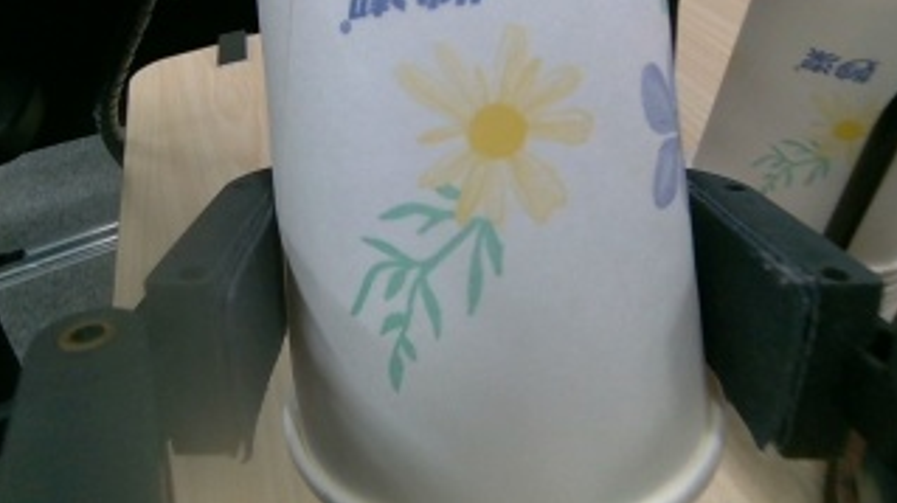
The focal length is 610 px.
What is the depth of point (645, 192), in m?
0.069
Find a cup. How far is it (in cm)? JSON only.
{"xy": [499, 361], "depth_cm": 6.6}
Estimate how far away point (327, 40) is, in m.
0.067
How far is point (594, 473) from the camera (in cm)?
6.9
